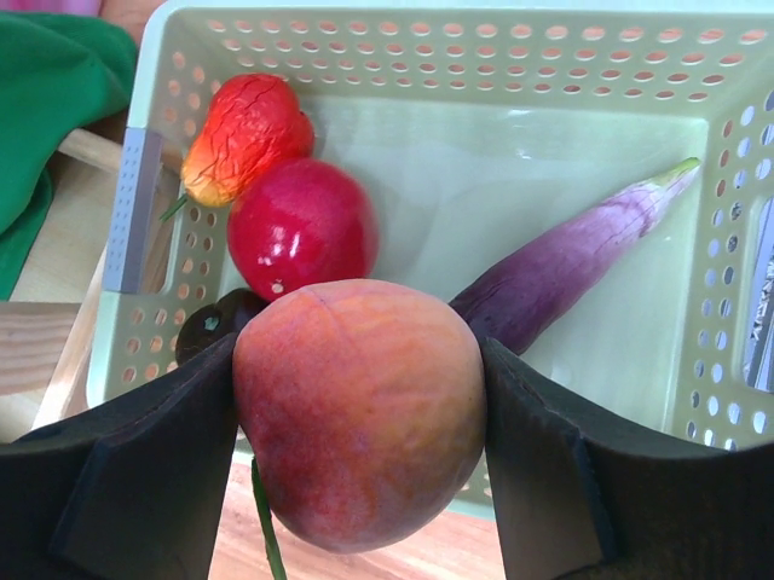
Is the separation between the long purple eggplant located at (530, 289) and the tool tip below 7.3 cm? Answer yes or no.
No

